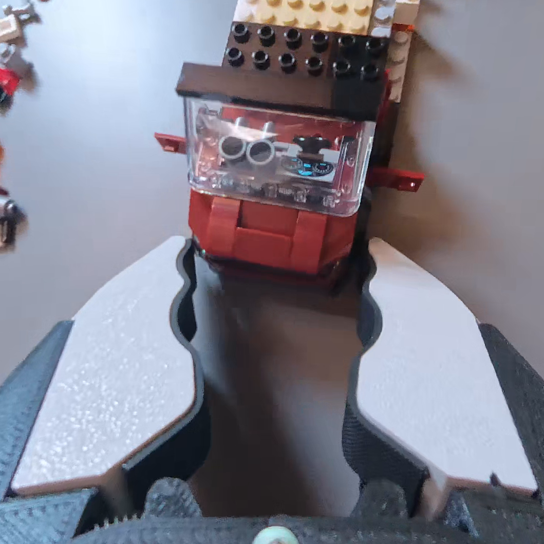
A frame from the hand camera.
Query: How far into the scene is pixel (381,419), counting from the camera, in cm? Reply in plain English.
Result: Pixel (381,419) sits about 7.0 centimeters away.
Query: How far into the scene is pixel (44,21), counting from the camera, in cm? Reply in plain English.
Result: Pixel (44,21) sits about 18.3 centimeters away.
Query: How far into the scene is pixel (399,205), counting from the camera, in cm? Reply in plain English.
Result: Pixel (399,205) sits about 15.0 centimeters away.
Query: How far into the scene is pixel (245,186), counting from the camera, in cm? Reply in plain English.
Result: Pixel (245,186) sits about 11.1 centimeters away.
